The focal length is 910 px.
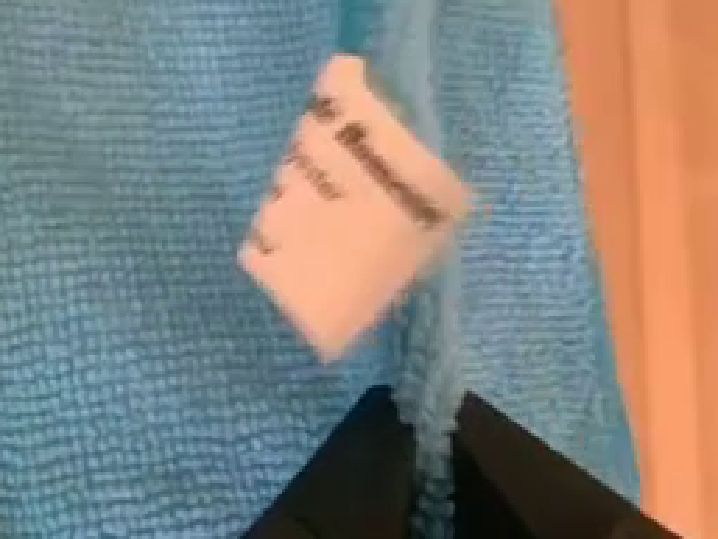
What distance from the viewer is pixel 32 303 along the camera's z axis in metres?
0.116

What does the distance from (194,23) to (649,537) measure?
0.323 feet

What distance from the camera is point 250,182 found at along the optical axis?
0.441 feet

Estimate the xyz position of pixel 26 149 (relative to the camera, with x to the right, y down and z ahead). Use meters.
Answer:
(-0.044, -0.016, 0.119)

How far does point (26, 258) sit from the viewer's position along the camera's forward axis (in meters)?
0.116

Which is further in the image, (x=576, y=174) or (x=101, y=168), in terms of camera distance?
(x=576, y=174)

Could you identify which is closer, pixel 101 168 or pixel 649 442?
pixel 101 168

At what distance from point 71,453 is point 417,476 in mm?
49

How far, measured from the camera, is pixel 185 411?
12.4 centimetres

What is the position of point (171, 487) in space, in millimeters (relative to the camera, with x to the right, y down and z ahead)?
(-25, 29, 121)

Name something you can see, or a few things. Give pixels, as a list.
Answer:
- white label (342,244)

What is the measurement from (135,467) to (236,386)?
18 mm

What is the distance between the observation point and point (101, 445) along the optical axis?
0.117 m

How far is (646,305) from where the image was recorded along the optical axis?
176 millimetres

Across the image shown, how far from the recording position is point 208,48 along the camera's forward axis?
0.136 m

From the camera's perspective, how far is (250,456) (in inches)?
4.97

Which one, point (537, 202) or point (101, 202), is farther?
point (537, 202)

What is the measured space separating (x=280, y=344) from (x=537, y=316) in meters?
0.049
